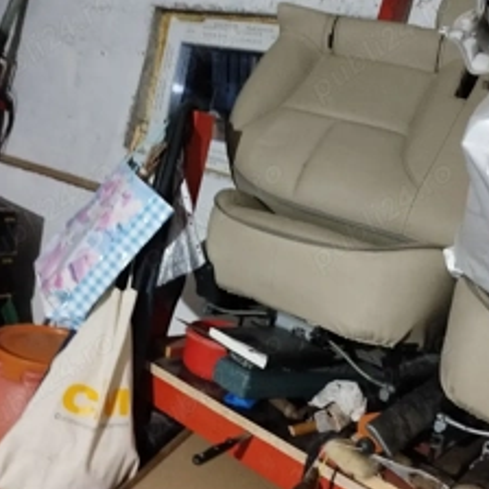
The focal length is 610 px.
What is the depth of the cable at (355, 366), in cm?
115.5
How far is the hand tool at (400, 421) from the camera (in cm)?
115.8
